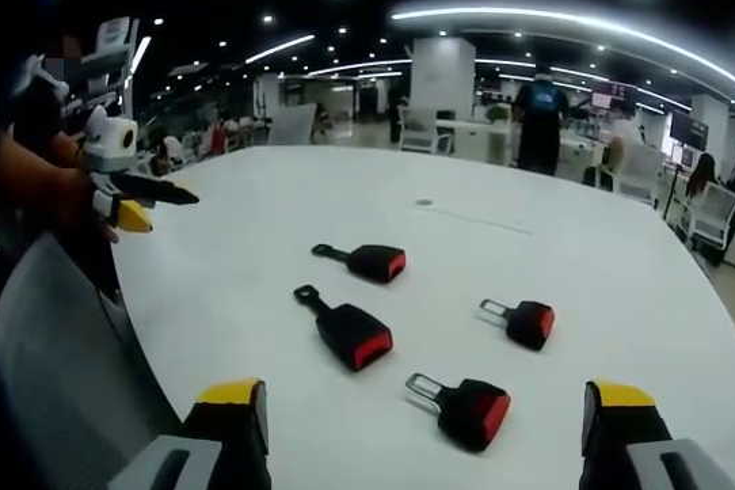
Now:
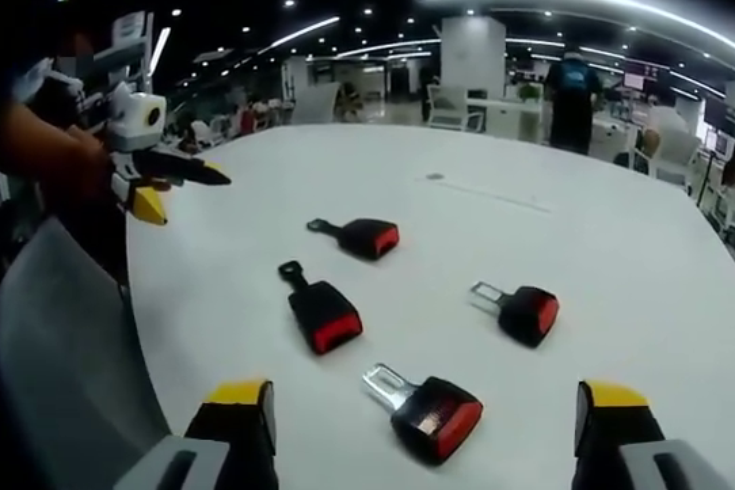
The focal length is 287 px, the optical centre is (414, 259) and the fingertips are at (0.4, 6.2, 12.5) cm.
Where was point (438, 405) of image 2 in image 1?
[477, 401]
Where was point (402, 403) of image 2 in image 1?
[443, 404]
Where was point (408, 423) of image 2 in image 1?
[453, 419]
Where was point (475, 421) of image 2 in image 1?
[505, 411]
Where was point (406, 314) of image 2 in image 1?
[425, 330]
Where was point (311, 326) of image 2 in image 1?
[346, 346]
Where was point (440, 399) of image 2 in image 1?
[477, 397]
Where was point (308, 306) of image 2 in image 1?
[337, 327]
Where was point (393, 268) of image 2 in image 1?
[404, 289]
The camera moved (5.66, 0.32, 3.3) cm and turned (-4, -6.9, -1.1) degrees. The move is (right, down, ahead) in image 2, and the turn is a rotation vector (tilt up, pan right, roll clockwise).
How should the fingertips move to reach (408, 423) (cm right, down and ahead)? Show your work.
Same point in image 1: (453, 419)
Lens distortion: too large to triangulate
Depth ≈ 16.2 cm
Right of the camera ≈ -0.4 cm
Down from the camera ≈ 10.5 cm
Offset = (right, down, depth) − fingertips = (-0.4, 10.5, 16.2) − (0.4, 6.2, 12.5) = (-0.8, 4.3, 3.7) cm
If I closed now, would that point be between the fingertips? no
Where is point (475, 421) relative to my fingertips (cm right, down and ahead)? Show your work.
Same point in image 1: (505, 411)
Lens distortion: too large to triangulate
Depth ≈ 16.6 cm
Right of the camera ≈ 4.1 cm
Down from the camera ≈ 10.8 cm
Offset = (right, down, depth) − fingertips = (4.1, 10.8, 16.6) − (0.4, 6.2, 12.5) = (3.7, 4.6, 4.1) cm
If I closed now, would that point be between the fingertips? no
